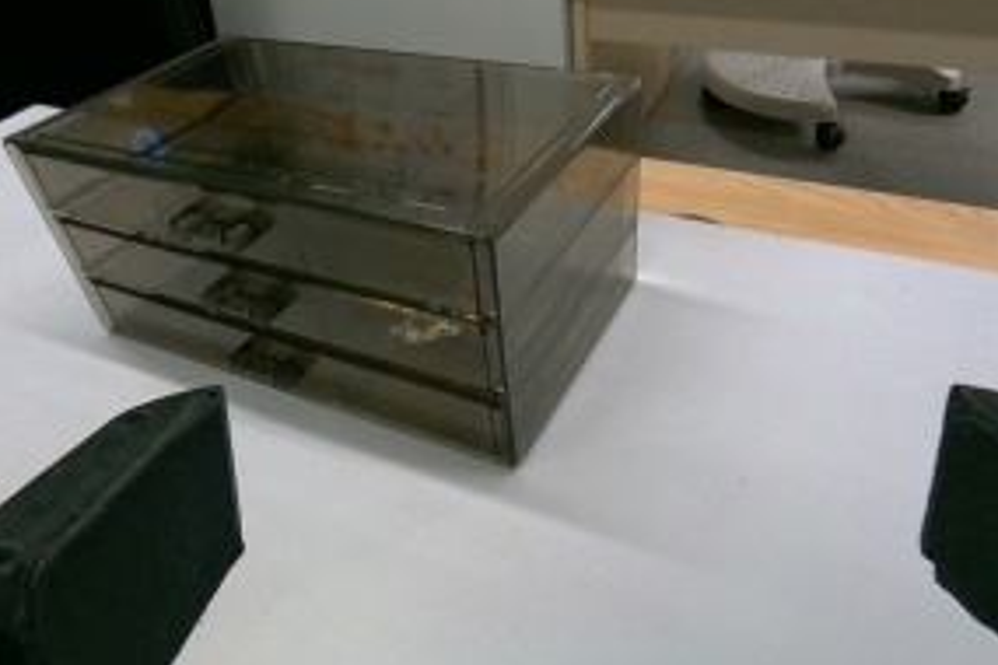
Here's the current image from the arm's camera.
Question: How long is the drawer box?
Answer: Approximately 264 millimeters.

